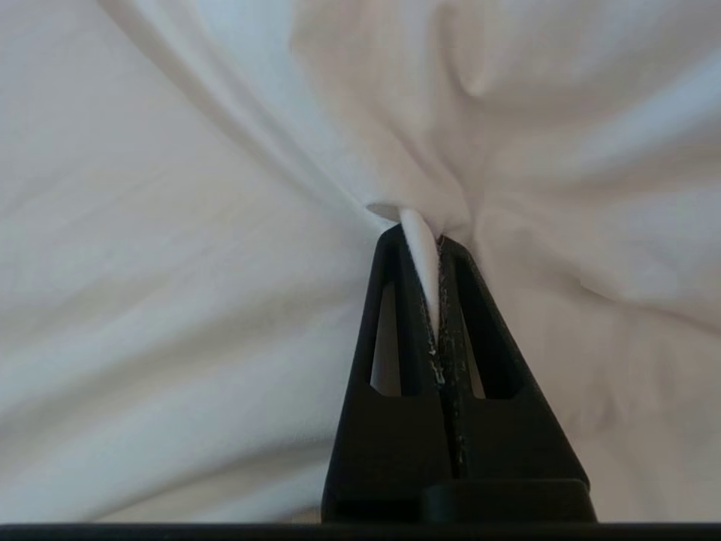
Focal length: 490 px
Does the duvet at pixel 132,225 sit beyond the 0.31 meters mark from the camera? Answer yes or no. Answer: no
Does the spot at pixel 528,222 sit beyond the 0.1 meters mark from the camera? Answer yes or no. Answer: yes
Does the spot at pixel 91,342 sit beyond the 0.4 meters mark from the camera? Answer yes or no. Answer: no
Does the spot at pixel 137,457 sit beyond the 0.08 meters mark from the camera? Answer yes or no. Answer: yes
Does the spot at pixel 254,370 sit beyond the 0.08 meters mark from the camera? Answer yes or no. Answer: yes
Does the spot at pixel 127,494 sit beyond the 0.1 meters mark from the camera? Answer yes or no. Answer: yes
